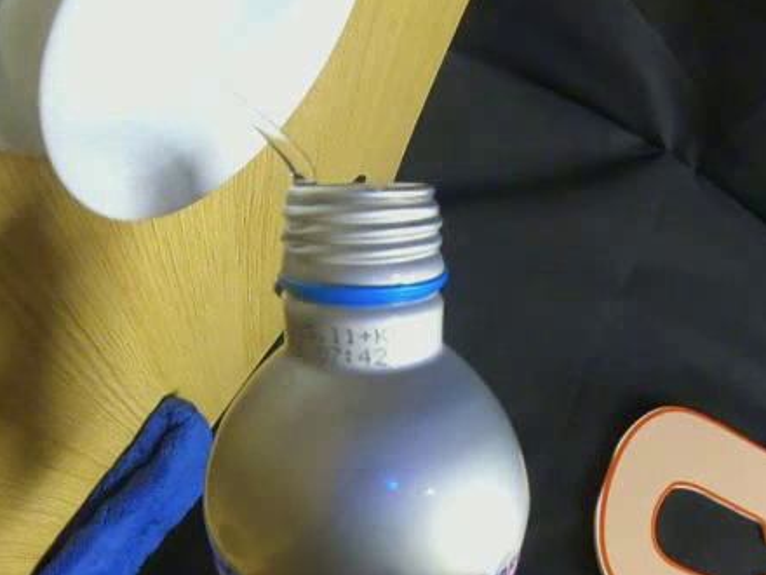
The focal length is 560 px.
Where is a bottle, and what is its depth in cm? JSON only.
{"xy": [362, 476], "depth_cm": 8.2}
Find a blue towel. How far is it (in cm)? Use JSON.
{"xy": [145, 493], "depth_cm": 29.1}
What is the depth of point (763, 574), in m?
0.484
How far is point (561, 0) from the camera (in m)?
0.536
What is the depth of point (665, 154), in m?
0.596
